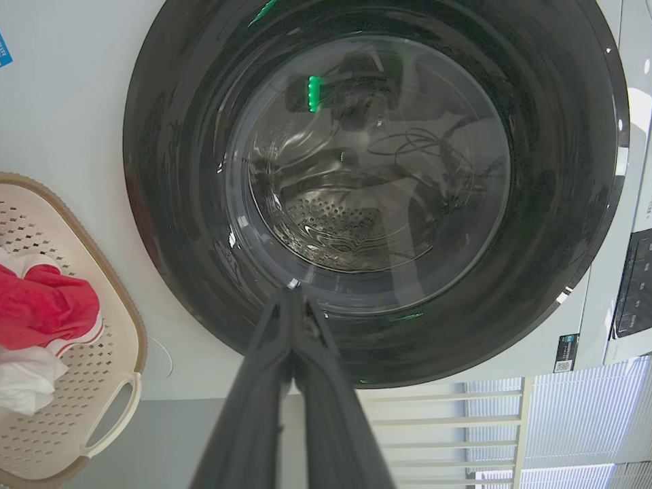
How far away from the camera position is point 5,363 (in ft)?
0.856

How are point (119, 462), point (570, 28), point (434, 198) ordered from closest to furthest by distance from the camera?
1. point (570, 28)
2. point (434, 198)
3. point (119, 462)

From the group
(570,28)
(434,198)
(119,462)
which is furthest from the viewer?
(119,462)

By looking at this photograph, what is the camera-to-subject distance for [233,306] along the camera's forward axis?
0.371 metres

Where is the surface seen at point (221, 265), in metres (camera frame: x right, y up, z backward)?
(-0.113, -0.023, -0.354)

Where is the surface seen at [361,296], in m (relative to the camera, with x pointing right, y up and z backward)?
(0.043, -0.063, -0.405)

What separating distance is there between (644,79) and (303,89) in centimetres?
28.2

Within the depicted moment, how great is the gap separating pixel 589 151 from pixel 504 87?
0.086 meters

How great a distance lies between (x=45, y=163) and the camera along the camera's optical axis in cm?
34.3

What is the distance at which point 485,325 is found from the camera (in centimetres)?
36.1

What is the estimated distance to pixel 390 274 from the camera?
1.288 feet

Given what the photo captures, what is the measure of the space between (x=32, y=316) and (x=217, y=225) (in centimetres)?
18.8

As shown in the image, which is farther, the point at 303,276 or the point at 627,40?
the point at 303,276

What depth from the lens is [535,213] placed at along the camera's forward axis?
1.033 feet

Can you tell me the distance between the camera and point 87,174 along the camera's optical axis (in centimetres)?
34.4

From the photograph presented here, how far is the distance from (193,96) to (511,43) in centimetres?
25.9

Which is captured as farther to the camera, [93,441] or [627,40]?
[93,441]

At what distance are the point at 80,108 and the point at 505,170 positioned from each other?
421 millimetres

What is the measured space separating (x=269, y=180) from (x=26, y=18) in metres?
0.276

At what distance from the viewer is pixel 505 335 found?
1.181 feet

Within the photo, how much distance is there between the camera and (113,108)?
1.005ft

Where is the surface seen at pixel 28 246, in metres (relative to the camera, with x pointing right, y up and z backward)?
(-0.332, -0.003, -0.340)

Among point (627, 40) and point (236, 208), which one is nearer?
point (627, 40)
